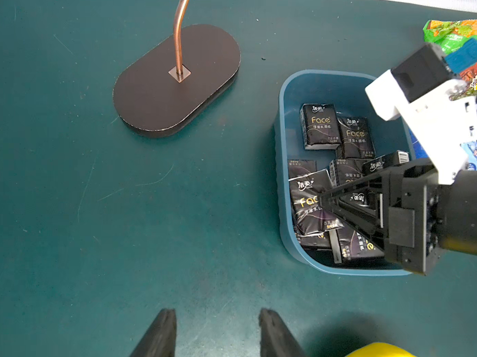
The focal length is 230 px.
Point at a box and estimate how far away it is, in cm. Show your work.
Location: (321, 135)
Opposite edges: (316, 104), (323, 149)
Size in pixels = sqrt((323 - 316)**2 + (149 - 104)**2) = 46 px
Actual size ~ 6.4 cm
Depth = focal length * actual size / size in pixels = 230 * 6.4 / 46 = 32.0 cm
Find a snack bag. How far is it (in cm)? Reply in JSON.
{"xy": [449, 34], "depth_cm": 36.1}
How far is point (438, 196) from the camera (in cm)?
16.5
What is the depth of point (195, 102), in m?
0.330
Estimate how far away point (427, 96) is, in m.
0.149
